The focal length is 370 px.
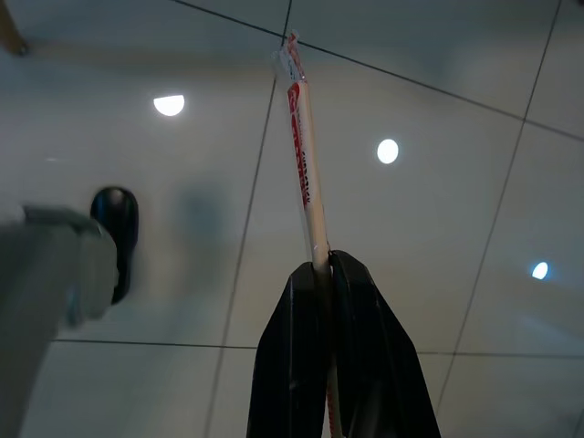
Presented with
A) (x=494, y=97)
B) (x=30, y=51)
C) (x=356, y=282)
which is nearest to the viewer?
(x=356, y=282)

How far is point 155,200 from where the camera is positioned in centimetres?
62.2

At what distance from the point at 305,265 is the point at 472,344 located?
93.3cm

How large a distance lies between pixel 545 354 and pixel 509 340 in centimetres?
12.6

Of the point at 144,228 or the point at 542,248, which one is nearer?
the point at 144,228

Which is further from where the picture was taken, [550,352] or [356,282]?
[550,352]

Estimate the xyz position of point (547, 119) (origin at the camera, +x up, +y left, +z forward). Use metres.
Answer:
(0.231, -0.625, 0.901)

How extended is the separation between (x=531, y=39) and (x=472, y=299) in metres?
0.635

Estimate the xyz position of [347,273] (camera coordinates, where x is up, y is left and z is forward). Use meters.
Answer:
(-0.014, -0.013, 0.087)

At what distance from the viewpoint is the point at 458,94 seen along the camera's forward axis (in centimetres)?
83.2

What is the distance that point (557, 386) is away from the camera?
3.147 feet

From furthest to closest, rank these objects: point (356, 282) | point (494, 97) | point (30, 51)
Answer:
1. point (494, 97)
2. point (30, 51)
3. point (356, 282)

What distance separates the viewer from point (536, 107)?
34.96 inches

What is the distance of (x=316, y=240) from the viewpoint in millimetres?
103

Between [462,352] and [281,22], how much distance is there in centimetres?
81.4

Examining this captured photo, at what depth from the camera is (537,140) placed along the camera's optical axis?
0.894m

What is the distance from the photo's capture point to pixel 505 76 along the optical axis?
86.3 cm

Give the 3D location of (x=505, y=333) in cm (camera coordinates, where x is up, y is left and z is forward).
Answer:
(-29.1, -52.0, 90.1)

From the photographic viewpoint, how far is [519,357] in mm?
918

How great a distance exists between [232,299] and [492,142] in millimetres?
684

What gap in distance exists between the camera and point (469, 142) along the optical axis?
0.842 metres

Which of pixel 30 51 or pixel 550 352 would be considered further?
pixel 550 352

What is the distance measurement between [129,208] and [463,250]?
2.333 ft
